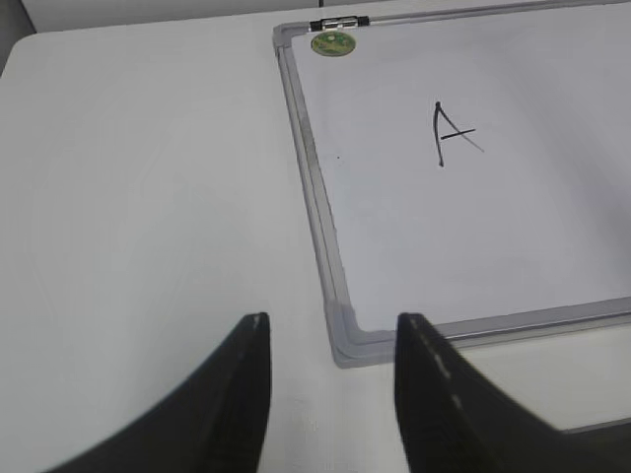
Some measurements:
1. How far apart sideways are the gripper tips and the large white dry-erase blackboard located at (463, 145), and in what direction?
Something like 14.2cm to the right.
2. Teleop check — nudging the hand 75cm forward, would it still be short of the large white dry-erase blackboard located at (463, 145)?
nope
